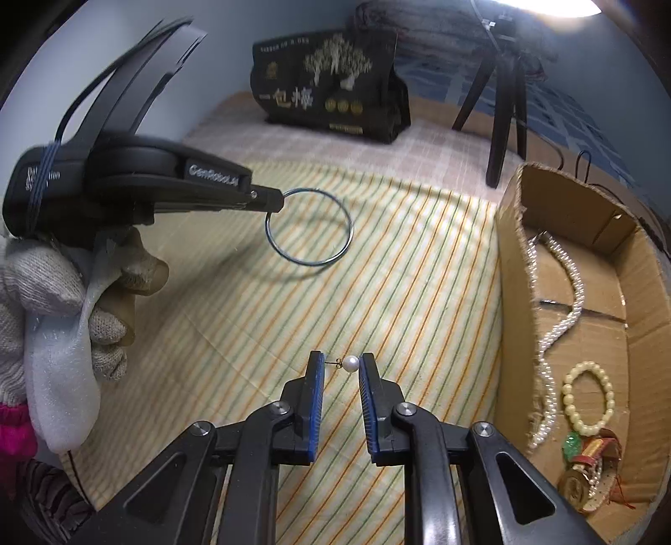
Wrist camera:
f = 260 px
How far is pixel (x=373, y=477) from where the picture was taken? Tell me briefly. Pixel (x=373, y=477) is at a depth of 12.1 centimeters.
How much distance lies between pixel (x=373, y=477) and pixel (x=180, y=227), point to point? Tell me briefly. The estimated distance from pixel (x=180, y=227) to pixel (x=373, y=477) is 28.9 centimeters.
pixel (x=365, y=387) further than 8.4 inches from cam No.
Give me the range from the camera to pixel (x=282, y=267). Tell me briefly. From the lens, pixel (x=282, y=267) is about 19.8 centimeters away.
